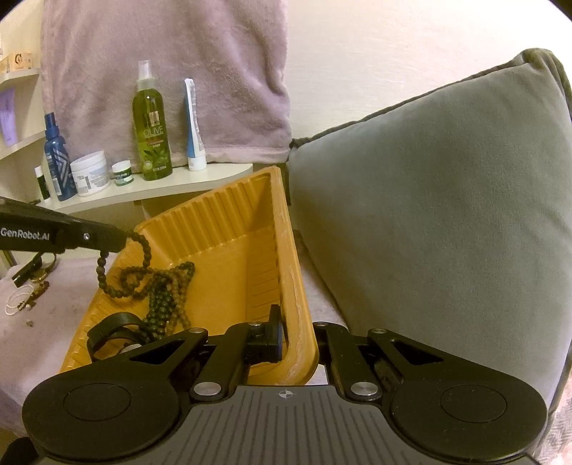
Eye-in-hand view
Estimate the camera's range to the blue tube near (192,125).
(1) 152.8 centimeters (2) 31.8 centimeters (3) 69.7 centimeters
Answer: 2
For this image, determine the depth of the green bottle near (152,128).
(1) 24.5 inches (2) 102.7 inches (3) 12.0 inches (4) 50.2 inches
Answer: 3
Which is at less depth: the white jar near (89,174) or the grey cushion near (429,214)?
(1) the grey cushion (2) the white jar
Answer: 1
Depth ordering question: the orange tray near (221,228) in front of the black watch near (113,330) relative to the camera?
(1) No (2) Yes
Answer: 1
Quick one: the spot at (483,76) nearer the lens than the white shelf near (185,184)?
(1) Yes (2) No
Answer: 1
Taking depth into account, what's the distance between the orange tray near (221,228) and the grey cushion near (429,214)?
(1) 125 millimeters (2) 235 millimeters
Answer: 2
